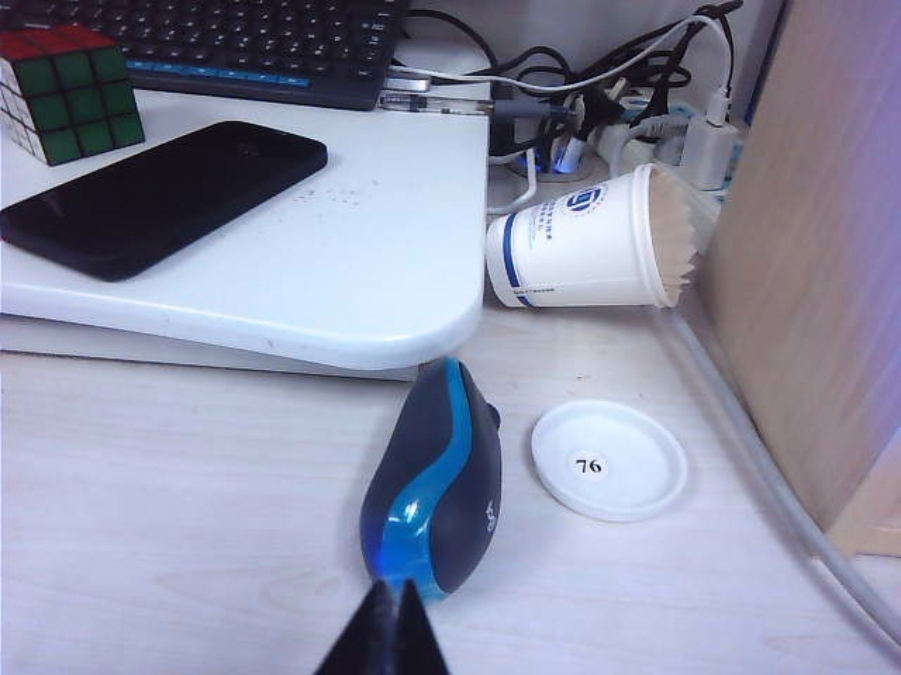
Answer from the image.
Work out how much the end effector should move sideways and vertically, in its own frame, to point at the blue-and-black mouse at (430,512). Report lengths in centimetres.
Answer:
left by 0.2 centimetres, then down by 7.6 centimetres
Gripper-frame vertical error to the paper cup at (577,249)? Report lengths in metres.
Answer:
down by 0.051 metres
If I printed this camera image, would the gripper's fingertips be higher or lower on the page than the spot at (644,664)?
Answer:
higher
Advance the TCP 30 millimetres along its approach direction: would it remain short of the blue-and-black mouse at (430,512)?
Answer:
yes
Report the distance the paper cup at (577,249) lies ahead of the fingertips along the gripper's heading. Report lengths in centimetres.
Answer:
23.9 centimetres
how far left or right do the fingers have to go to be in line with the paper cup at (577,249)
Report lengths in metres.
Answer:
right by 0.064 metres
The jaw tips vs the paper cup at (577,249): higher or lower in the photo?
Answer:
lower
